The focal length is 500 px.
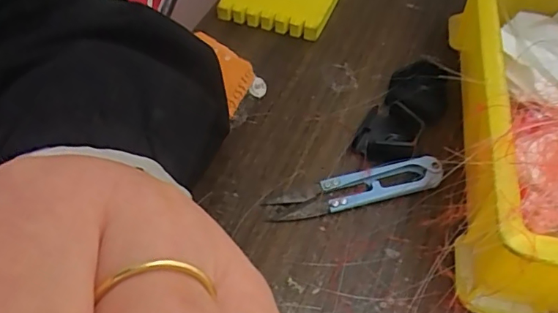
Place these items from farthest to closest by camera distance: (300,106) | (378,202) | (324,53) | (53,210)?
(324,53) > (300,106) > (378,202) > (53,210)

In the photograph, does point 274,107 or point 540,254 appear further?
point 274,107

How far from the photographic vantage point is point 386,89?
1.045 feet

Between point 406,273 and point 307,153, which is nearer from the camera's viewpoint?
point 406,273

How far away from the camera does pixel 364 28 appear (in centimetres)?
38.0

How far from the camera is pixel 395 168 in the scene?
28.7cm

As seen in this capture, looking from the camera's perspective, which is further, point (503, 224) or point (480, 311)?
point (480, 311)

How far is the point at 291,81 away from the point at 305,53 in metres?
0.033

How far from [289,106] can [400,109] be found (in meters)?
0.071

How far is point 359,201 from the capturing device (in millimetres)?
276

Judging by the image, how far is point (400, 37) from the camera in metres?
0.369

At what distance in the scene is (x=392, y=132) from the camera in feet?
1.004

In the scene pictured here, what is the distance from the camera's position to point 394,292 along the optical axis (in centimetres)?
24.9

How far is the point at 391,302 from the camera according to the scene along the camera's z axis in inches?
9.65

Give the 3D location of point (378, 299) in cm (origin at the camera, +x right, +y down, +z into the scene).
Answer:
(4.9, 7.1, 24.6)

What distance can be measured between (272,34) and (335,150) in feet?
0.403

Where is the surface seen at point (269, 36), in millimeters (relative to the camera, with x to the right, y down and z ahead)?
(-8, -91, 377)

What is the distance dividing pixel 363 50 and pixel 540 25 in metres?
0.116

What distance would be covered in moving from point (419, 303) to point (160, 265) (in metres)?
0.195

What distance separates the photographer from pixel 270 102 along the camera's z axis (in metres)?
0.328

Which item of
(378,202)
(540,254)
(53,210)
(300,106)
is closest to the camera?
(53,210)

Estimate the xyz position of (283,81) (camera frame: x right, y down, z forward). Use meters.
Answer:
(0.003, -0.051, 0.339)

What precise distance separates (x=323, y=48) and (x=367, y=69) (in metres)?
0.037
